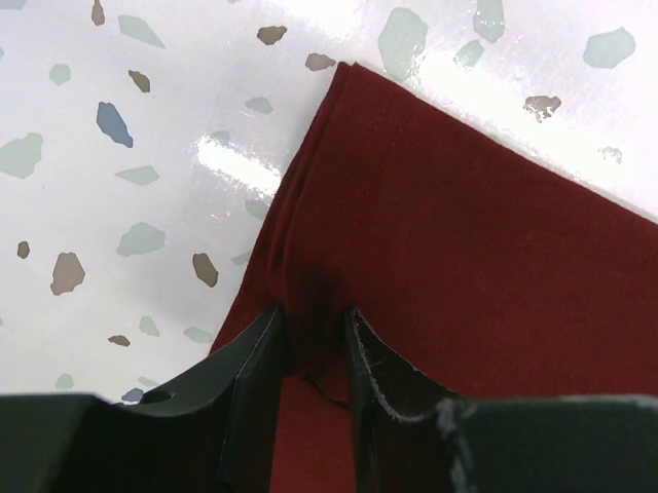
Give the straight-line distance between the maroon cloth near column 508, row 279 and the tool tip. A rough figure will do. Use a full sentence. The straight-line distance between the gripper tips and the maroon cloth is 7 cm.
